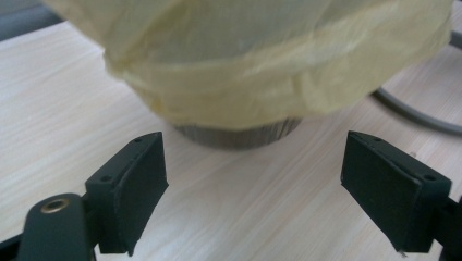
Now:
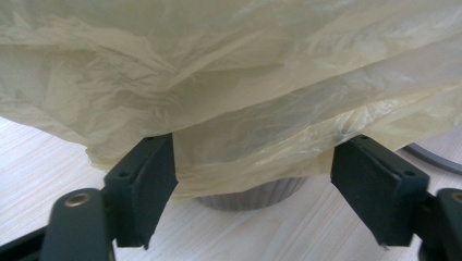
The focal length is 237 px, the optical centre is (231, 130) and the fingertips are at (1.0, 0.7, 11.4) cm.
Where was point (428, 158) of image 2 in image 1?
[398, 107]
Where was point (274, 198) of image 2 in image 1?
[265, 140]
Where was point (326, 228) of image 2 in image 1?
[313, 169]
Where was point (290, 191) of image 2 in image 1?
[281, 135]
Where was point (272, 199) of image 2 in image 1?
[264, 141]
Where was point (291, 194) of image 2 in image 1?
[282, 137]
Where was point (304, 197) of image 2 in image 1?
[294, 141]
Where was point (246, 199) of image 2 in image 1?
[239, 140]
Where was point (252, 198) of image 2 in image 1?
[244, 139]
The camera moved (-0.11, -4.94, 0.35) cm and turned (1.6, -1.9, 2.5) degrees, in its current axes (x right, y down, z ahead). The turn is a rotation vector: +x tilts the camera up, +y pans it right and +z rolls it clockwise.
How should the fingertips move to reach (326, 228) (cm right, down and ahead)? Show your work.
Same point in image 1: (313, 169)
Lens distortion: small
Corrected for the turn = (313, 169) rotated by (-1.6, 1.9, -2.5) degrees = (324, 172)
Parallax in y = 172 − 228 = -56 px
Pixels from centre = 172 − 130 = 42 px
Depth = (focal length × move down − pixels from centre × move ahead) / parallax = (237 × (-4.94) − 42 × 0.35) / (-56) = (-1170.78 − 14.7) / (-56) = -1185.48 / (-56) = 21.2 cm
Right of the camera = (x − centre x) × depth / focal length = (326 − 231) × 21.2 / 237 = 8.5 cm
Down from the camera = (y − centre y) × depth / focal length = (228 − 130) × 21.2 / 237 = 8.8 cm
Offset = (right, down, depth) − fingertips = (8.5, 8.8, 21.2) − (1.0, 0.7, 11.4) = (7.5, 8.1, 9.8) cm
Between the fingers? no
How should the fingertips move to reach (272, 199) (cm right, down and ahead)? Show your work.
Same point in image 1: (264, 141)
Lens distortion: small
Corrected for the turn = (264, 141) rotated by (-1.6, 1.9, -2.5) degrees = (273, 146)
Parallax in y = 146 − 199 = -53 px
Pixels from centre = 146 − 130 = 16 px
Depth = (focal length × move down − pixels from centre × move ahead) / parallax = (237 × (-4.94) − 16 × 0.35) / (-53) = (-1170.78 − 5.6) / (-53) = -1176.38 / (-53) = 22.2 cm
Right of the camera = (x − centre x) × depth / focal length = (272 − 231) × 22.2 / 237 = 3.8 cm
Down from the camera = (y − centre y) × depth / focal length = (199 − 130) × 22.2 / 237 = 6.5 cm
Offset = (right, down, depth) − fingertips = (3.8, 6.5, 22.2) − (1.0, 0.7, 11.4) = (2.8, 5.8, 10.8) cm
Between the fingers? no
